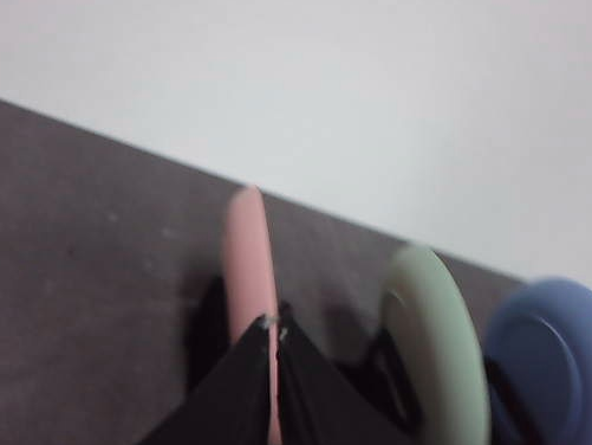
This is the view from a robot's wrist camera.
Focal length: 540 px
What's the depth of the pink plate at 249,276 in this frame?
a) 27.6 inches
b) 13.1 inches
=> b
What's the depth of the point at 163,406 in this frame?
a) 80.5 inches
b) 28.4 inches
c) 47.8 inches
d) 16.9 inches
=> d
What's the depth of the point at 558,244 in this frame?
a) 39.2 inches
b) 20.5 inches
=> a
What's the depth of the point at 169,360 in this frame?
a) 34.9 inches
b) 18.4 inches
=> b
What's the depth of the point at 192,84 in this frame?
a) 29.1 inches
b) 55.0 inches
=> a
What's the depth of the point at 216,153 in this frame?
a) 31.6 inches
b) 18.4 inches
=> a
